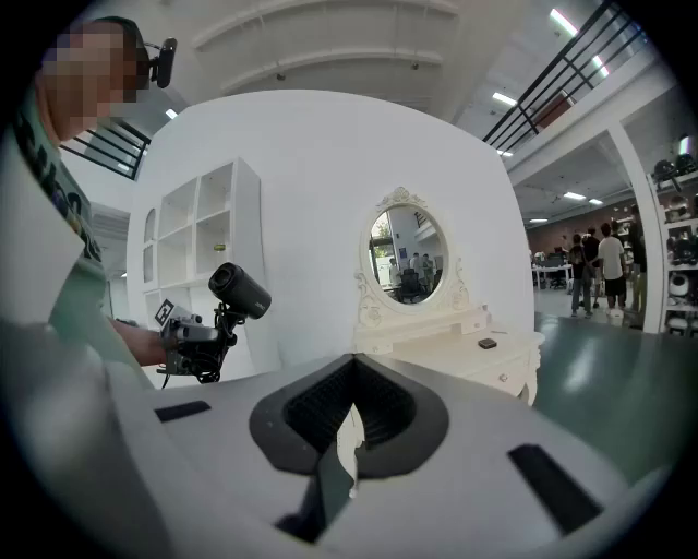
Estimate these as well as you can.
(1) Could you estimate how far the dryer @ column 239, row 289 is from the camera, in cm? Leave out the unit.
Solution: 25.6
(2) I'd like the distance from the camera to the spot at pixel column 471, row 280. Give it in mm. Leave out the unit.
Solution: 868
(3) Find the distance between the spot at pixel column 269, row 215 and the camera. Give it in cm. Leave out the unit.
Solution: 93.6
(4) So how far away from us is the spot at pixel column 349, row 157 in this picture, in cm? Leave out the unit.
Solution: 90.7
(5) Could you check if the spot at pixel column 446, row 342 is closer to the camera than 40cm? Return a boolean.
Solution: False
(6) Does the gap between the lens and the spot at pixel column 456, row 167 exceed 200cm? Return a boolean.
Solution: False
